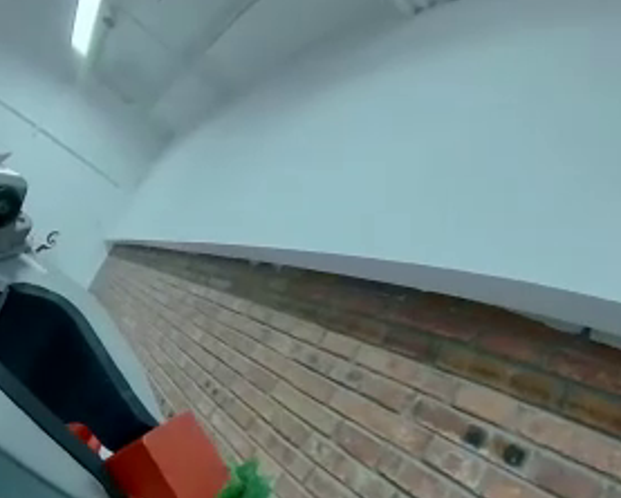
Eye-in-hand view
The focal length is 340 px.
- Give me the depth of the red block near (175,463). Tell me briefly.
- Around 9 centimeters.
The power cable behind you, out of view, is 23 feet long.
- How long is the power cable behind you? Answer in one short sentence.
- The power cable is 23 feet long.
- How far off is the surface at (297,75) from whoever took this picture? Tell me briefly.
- About 208 centimeters from the camera.
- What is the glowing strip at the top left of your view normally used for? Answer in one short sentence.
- It is used to light up the room.
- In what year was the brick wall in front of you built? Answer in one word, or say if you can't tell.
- Unknown
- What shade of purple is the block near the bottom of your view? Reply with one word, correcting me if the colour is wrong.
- Red
